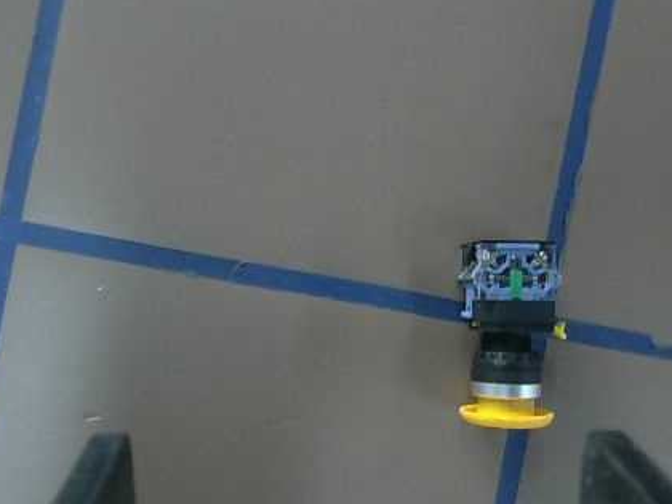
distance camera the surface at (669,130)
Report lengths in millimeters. 350 mm
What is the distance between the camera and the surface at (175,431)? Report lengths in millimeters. 321 mm
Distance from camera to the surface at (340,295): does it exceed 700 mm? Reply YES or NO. NO
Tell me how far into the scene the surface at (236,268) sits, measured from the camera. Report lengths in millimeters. 325 mm
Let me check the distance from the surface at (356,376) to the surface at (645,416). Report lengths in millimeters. 136 mm
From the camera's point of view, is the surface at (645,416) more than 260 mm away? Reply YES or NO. YES
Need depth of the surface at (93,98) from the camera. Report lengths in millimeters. 317 mm
